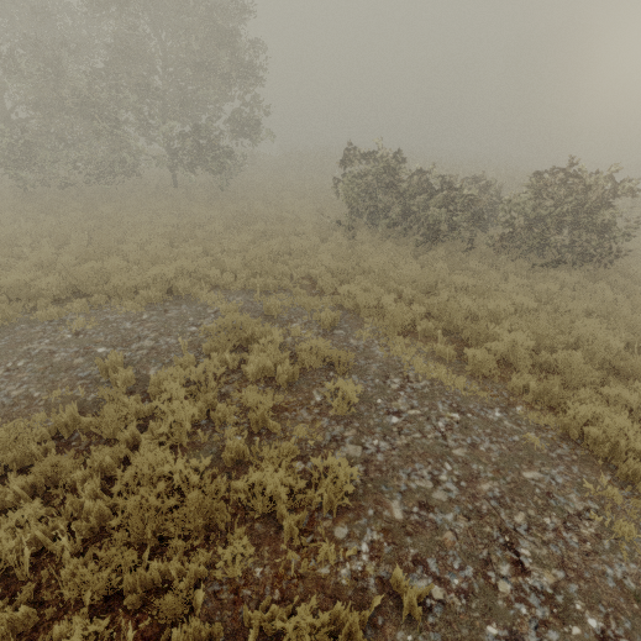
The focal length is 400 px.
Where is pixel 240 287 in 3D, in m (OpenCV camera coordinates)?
(-2.23, -0.97, 11.19)

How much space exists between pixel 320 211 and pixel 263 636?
55.4 ft

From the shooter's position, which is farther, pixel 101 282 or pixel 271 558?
pixel 101 282

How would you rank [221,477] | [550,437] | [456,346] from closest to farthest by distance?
[221,477] < [550,437] < [456,346]

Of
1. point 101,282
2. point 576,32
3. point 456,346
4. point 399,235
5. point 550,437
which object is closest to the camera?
point 550,437

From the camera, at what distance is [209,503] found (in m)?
4.74

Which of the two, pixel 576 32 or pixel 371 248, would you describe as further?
pixel 576 32

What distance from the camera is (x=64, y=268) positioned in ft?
37.0

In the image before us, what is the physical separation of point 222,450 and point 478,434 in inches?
155

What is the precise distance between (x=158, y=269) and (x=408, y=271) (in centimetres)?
703

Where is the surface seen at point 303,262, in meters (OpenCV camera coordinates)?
(-0.53, -1.90, 12.69)

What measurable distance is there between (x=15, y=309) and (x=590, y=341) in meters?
12.9

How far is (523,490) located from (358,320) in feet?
17.2

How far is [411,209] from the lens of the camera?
1528cm

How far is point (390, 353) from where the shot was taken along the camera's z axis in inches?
328

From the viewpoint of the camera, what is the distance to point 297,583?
425cm

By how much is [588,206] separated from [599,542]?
10.6m

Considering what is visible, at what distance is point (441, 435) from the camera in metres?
6.21

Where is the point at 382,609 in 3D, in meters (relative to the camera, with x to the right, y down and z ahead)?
(0.63, 2.86, 4.04)

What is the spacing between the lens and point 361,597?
4137 millimetres

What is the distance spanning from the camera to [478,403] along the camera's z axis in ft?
22.7

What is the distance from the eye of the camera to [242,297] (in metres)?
10.7

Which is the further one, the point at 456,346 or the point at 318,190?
the point at 318,190
